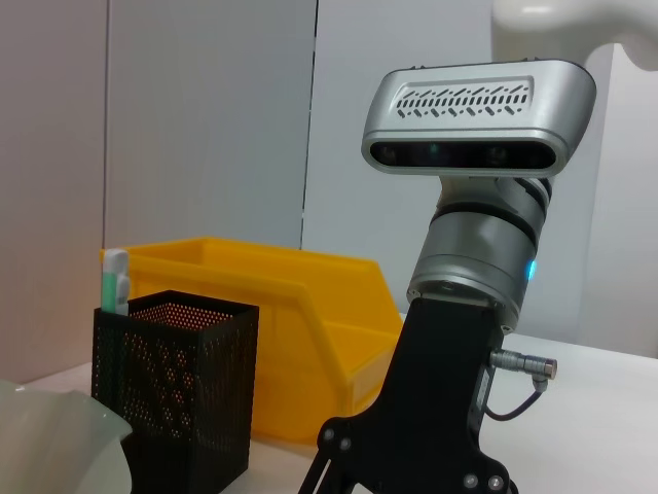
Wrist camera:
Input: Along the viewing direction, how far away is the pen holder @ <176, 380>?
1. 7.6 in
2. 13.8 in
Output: 2
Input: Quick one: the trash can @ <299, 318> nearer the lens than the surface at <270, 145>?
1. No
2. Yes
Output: 2
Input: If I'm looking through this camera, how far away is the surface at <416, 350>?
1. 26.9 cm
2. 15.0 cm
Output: 1
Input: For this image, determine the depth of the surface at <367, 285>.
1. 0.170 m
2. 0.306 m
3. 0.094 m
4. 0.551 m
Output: 4
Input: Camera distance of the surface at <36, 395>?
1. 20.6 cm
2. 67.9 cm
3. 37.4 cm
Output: 3
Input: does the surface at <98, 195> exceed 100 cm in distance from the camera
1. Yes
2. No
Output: 2
